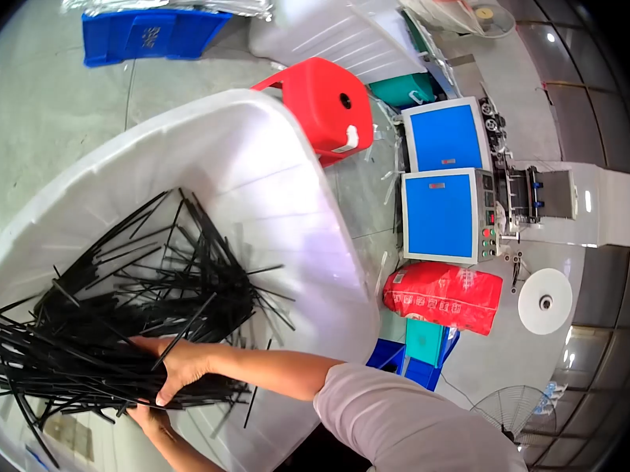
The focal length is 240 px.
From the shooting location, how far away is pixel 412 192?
1148mm

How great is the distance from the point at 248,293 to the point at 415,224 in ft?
2.918

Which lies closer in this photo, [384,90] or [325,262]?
[325,262]

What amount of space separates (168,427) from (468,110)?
64.02 inches

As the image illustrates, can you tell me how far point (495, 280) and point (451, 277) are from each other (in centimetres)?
24.2

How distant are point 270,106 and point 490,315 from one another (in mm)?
1276

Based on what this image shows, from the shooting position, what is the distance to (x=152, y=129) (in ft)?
0.606

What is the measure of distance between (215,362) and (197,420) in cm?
32.7

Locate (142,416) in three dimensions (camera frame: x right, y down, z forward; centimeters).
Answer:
(-23.8, 25.1, 20.0)

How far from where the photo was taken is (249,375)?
0.268 m

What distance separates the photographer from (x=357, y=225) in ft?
3.764

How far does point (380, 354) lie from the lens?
0.991m

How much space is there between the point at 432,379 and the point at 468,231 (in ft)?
4.284

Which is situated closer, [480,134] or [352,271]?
[352,271]

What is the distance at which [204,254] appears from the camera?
2.029 feet

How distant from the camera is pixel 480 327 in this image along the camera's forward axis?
96.2cm

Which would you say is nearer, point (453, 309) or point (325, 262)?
point (325, 262)

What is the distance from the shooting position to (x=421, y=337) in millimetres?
1438

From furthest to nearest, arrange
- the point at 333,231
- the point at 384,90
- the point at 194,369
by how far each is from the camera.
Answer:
the point at 384,90 > the point at 333,231 > the point at 194,369

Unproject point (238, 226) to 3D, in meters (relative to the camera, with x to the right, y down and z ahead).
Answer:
(-0.179, -0.024, 0.552)

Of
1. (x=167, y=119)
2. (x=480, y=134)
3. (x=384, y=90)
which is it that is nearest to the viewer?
(x=167, y=119)

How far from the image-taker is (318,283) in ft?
1.640

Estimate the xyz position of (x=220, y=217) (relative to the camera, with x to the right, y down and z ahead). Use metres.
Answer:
(-0.238, -0.049, 0.579)
